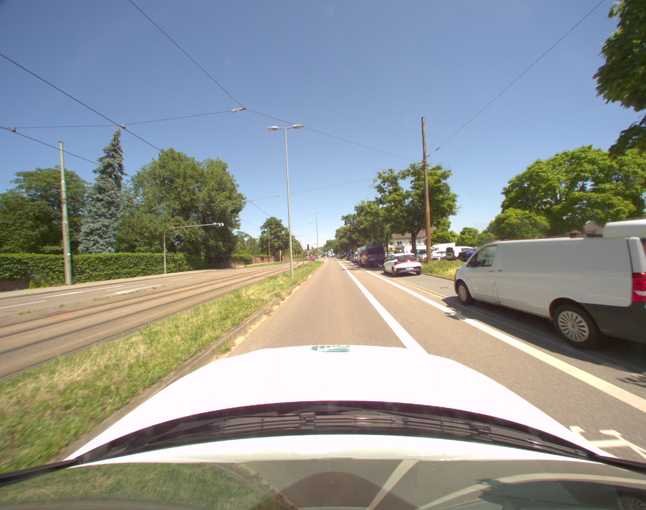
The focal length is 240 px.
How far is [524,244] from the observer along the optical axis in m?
4.75

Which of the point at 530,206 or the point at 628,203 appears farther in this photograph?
the point at 530,206

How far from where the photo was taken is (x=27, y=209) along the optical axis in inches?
955

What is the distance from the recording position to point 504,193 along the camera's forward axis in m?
38.8

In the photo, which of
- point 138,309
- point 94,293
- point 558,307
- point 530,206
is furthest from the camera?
point 530,206

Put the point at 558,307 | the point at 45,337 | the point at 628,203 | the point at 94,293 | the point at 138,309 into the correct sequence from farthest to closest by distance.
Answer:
1. the point at 628,203
2. the point at 94,293
3. the point at 138,309
4. the point at 45,337
5. the point at 558,307

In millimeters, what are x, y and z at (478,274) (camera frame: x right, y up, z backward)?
(3857, -520, -6183)

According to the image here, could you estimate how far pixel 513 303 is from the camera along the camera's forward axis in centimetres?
509

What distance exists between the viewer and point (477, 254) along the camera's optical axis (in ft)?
21.4

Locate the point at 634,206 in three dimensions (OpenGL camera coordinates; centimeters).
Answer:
(3536, 536, -2781)

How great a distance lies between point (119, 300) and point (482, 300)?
47.5ft

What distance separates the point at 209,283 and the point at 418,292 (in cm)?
1422

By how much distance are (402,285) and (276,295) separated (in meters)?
6.40

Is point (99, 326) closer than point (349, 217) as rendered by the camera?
Yes

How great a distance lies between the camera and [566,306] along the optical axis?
12.7ft

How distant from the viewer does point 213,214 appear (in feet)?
113

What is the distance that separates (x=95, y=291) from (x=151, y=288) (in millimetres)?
3626

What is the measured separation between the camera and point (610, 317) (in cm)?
327

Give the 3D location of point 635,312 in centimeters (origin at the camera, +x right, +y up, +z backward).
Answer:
(388, -73, -305)

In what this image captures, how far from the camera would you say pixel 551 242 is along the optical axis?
4161mm

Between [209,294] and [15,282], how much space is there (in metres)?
15.1

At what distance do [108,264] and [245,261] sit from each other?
3437 centimetres

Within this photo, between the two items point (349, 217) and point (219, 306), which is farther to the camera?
point (349, 217)
